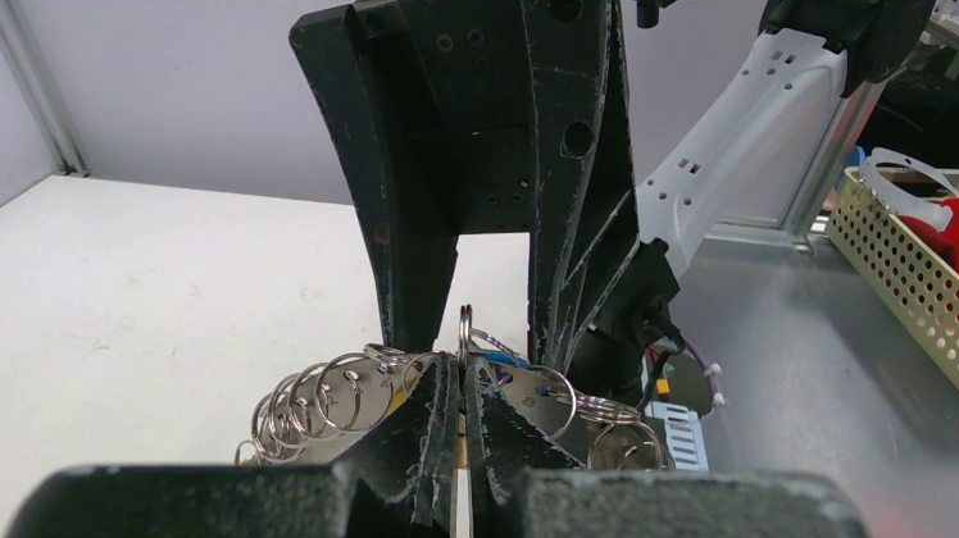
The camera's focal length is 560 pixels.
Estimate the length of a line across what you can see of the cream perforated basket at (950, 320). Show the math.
Actual size ~ 7.1 cm
Edges: (892, 310), (945, 264)
Size in the image = sqrt((945 - 892)**2 + (310 - 264)**2) = 70 px
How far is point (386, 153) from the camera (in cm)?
17.6
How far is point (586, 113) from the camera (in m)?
0.149
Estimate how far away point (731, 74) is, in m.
0.611
